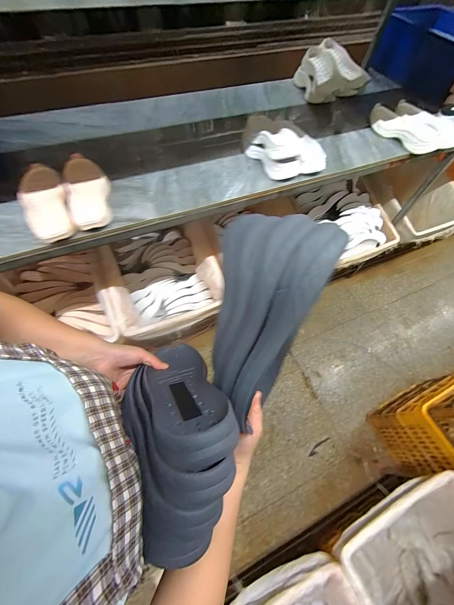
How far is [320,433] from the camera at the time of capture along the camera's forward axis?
4.081 ft

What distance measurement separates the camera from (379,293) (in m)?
1.67

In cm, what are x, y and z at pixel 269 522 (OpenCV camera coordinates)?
(19.1, 99.0, 106.9)

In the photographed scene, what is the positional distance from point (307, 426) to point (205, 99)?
1.59m

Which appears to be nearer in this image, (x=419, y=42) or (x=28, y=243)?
(x=28, y=243)

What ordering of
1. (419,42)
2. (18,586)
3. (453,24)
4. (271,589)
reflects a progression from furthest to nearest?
(453,24), (419,42), (271,589), (18,586)

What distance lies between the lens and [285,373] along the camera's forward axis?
1.38 m

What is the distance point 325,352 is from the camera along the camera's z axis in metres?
1.46

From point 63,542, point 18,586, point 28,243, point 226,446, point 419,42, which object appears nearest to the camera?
point 18,586

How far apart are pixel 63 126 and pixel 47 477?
41.87 inches

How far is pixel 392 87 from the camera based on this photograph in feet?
3.46

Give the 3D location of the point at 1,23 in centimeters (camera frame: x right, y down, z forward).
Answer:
(-117.3, -145.3, 123.6)

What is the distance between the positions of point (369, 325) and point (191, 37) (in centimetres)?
228.0

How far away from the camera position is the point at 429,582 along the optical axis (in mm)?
843

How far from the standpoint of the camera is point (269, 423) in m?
1.26

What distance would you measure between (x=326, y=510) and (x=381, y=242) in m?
1.31

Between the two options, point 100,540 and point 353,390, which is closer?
point 100,540

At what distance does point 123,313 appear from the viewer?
0.96 meters

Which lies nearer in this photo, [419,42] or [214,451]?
[214,451]

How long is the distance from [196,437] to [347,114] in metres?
1.40

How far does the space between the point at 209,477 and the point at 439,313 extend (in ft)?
6.67

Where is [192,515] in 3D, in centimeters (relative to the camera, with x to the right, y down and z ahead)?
(-3.2, 19.9, 22.2)

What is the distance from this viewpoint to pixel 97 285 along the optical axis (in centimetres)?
123.3
